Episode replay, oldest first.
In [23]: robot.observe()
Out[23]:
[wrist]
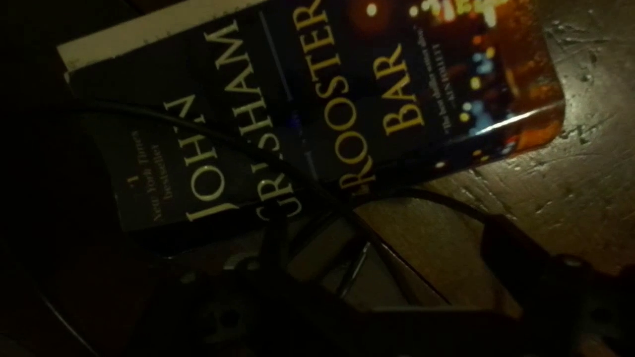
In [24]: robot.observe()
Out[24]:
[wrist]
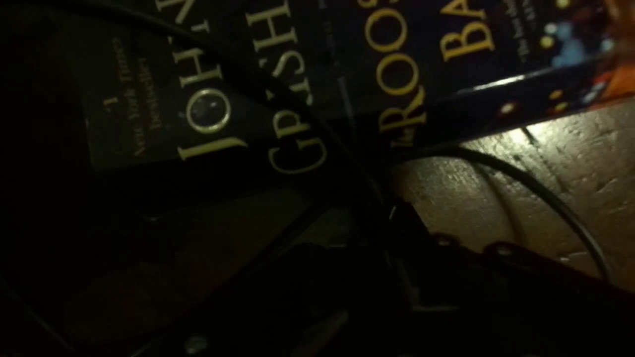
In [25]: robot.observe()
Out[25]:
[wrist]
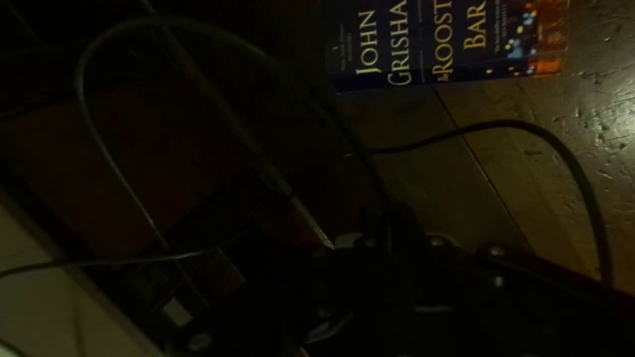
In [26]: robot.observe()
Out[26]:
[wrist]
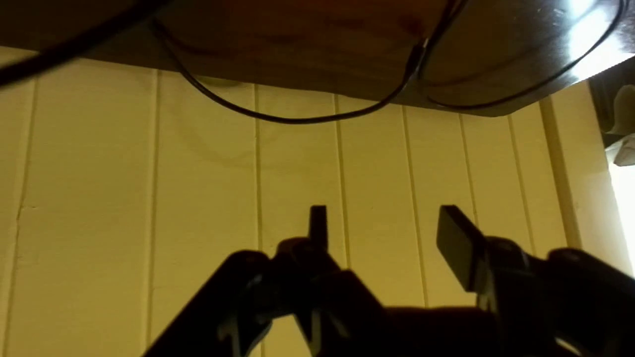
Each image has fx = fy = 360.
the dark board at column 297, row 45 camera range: 27.1 centimetres
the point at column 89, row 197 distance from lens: 25.7 centimetres
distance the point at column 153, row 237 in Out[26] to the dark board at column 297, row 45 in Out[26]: 17.9 centimetres
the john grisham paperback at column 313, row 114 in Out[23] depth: 15.1 centimetres
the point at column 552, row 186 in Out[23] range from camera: 20.2 centimetres
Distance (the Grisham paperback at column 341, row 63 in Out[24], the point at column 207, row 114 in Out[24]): 4.7 centimetres
